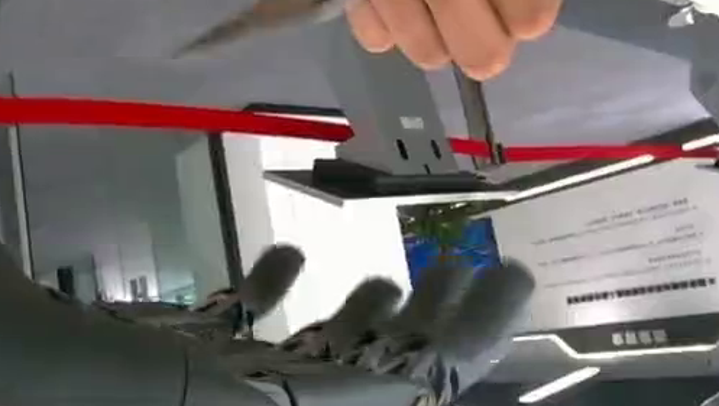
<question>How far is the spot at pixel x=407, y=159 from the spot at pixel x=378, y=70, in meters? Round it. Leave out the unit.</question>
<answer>0.2</answer>
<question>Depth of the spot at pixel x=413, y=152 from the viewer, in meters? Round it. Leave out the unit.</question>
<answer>1.3</answer>
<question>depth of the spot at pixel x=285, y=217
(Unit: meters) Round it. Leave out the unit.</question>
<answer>3.5</answer>
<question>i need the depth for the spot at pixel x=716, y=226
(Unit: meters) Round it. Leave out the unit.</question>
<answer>6.0</answer>
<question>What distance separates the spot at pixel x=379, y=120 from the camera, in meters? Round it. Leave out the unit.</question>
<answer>1.3</answer>
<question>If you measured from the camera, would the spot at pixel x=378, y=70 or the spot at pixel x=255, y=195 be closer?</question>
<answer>spot at pixel x=378, y=70</answer>
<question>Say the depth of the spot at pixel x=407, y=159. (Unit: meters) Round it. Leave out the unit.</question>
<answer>1.3</answer>
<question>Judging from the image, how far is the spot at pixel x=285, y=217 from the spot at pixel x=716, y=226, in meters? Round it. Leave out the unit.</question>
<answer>4.7</answer>
